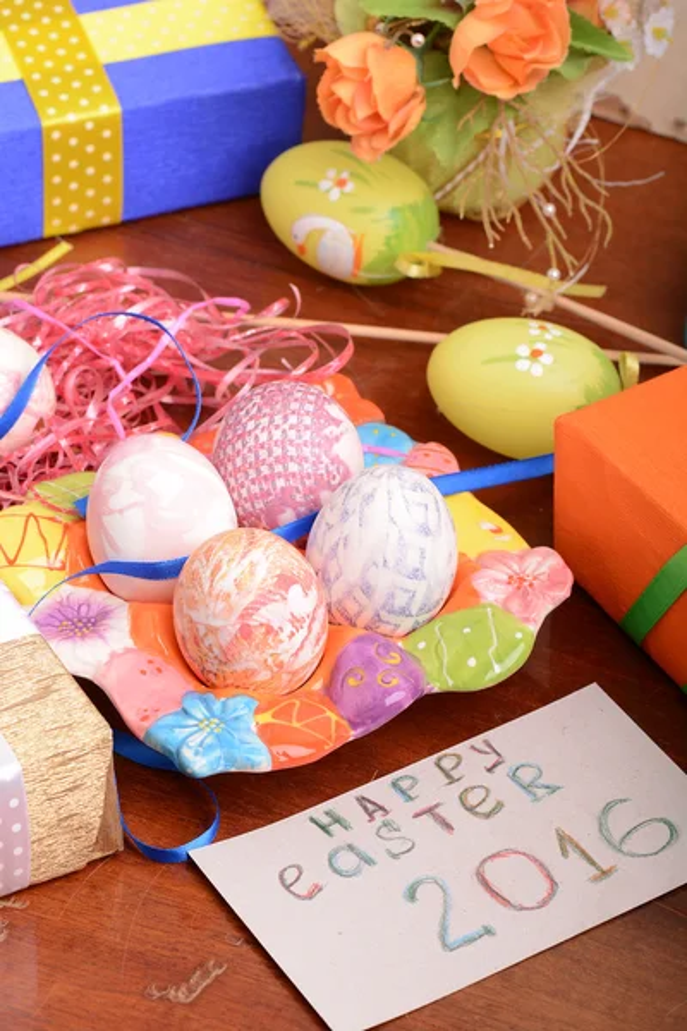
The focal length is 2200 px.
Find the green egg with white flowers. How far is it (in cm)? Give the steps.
Pixel: (516, 380)
Edges: (430, 387), (617, 373)
Apparent size = sqrt((617 - 430)**2 + (387 - 373)**2) = 188 px
Real size ~ 6.7 cm
Depth = focal length * real size / apparent size = 2200 * 6.7 / 188 = 78.4 cm
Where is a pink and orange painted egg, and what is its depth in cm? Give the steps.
Pixel: (249, 614)
Edges: (220, 535), (280, 693)
Apparent size = sqrt((280 - 220)**2 + (693 - 535)**2) = 169 px
Real size ~ 5.1 cm
Depth = focal length * real size / apparent size = 2200 * 5.1 / 169 = 66.4 cm
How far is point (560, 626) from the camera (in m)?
0.749
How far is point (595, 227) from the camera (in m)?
0.946
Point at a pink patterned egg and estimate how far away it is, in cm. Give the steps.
Pixel: (153, 509)
Edges: (114, 593), (186, 444)
Apparent size = sqrt((186 - 114)**2 + (593 - 444)**2) = 165 px
Real size ~ 5.2 cm
Depth = focal length * real size / apparent size = 2200 * 5.2 / 165 = 69.3 cm
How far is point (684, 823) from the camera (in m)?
0.680
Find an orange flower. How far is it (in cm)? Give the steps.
Pixel: (370, 91)
Edges: (349, 36), (390, 148)
Apparent size = sqrt((390 - 349)**2 + (148 - 36)**2) = 119 px
Real size ~ 4.4 cm
Depth = focal length * real size / apparent size = 2200 * 4.4 / 119 = 81.3 cm
